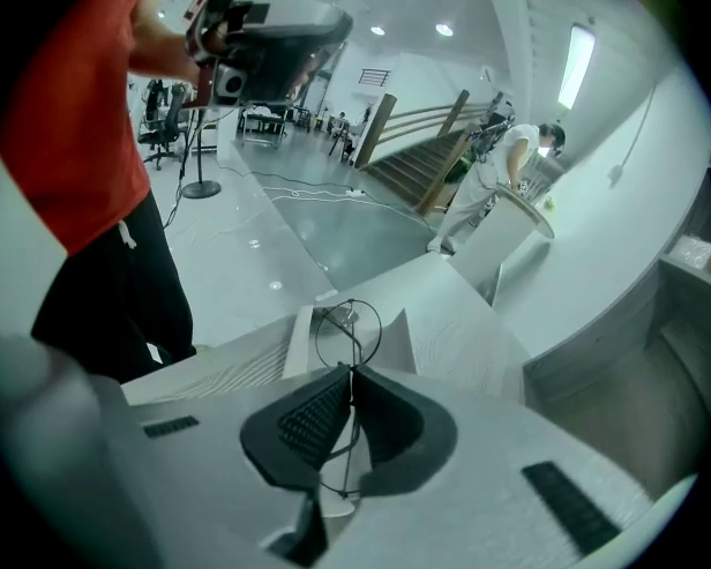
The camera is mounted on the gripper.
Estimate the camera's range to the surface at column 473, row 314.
approx. 29 centimeters
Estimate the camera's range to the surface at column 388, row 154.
approx. 279 centimeters
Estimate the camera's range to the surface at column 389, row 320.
approx. 21 centimeters
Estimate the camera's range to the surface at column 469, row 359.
approx. 22 centimeters
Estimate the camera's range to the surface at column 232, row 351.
approx. 12 centimeters
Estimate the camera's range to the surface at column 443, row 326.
approx. 24 centimeters
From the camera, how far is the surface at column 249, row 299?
approx. 94 centimeters
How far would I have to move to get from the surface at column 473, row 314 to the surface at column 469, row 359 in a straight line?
approx. 10 centimeters
